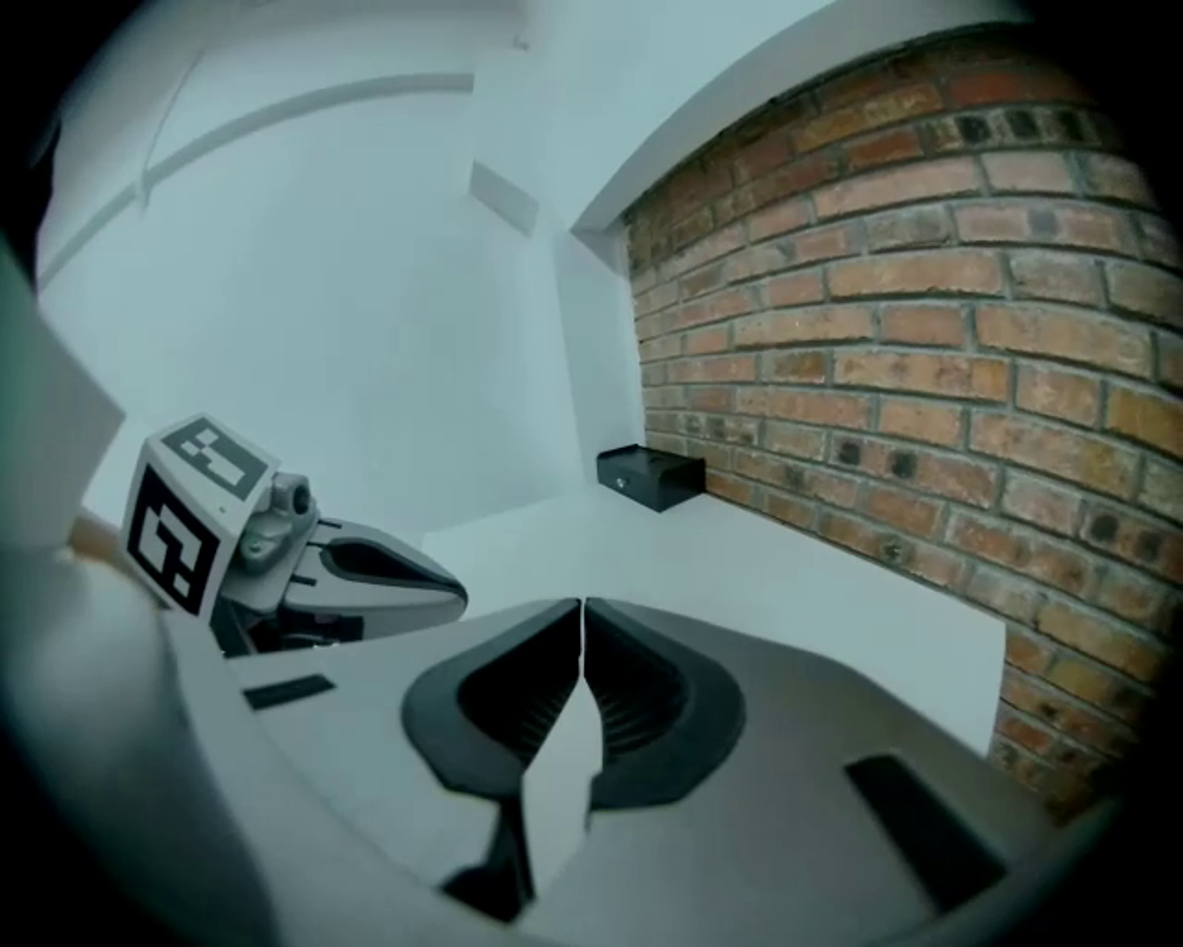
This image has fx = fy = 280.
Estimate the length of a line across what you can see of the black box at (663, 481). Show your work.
Real size ≈ 26.2 cm
Edges: (598, 467), (704, 490)
Size in the image = √((704 − 598)² + (490 − 467)²) = 108 px
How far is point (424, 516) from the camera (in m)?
0.71
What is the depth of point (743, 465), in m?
0.49
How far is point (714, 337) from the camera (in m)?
0.48
